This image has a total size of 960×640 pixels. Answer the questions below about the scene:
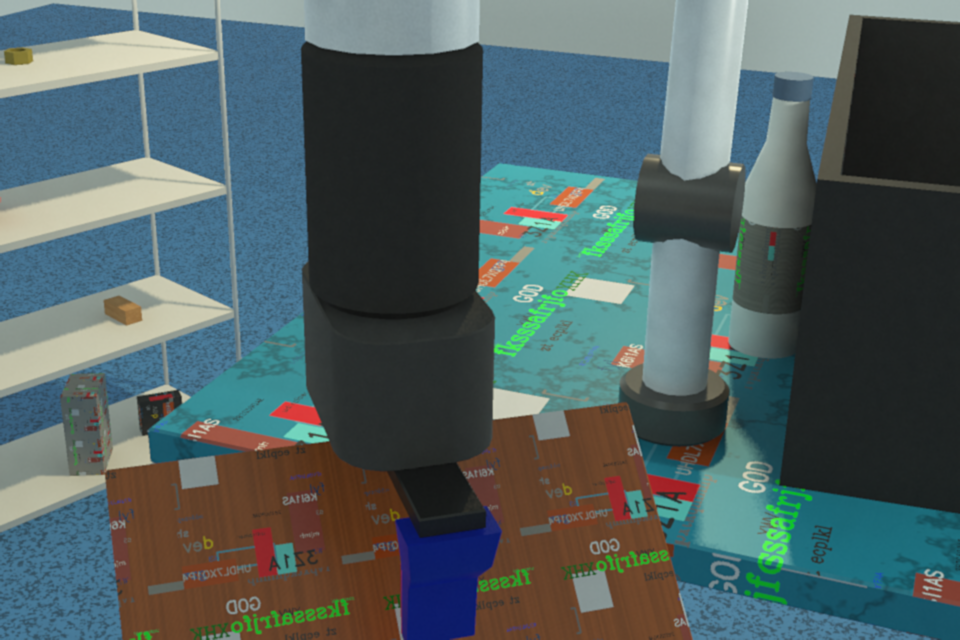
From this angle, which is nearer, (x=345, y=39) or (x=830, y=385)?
(x=345, y=39)

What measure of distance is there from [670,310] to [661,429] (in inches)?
3.44

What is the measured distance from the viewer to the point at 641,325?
1.15 m

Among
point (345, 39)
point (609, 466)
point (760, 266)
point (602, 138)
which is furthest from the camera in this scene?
point (602, 138)

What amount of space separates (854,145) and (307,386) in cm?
108.8

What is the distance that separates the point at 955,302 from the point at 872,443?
0.369 feet

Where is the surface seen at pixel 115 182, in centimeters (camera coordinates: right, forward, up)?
(-65.2, 234.6, 24.6)

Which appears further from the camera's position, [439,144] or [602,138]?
[602,138]

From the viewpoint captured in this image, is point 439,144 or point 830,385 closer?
point 439,144

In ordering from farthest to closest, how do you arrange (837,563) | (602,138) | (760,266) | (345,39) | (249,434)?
(602,138), (760,266), (249,434), (837,563), (345,39)

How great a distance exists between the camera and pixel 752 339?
109.4cm

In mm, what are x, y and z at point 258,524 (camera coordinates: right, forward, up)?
(-68, 405, -63)

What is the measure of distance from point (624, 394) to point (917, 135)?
22.93 inches

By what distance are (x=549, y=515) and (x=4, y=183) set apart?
12.541ft

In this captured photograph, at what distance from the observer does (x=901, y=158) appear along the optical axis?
1373 millimetres

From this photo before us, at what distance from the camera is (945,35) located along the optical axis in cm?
131.5

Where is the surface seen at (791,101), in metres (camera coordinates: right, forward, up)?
(0.243, 1.025, 0.171)

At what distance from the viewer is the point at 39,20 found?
20.543 feet

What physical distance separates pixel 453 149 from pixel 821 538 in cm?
57.3

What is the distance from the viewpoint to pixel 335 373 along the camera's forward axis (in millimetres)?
364

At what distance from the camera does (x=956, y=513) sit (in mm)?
875

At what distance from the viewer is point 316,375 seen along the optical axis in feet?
1.29

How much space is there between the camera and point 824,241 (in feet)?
2.73
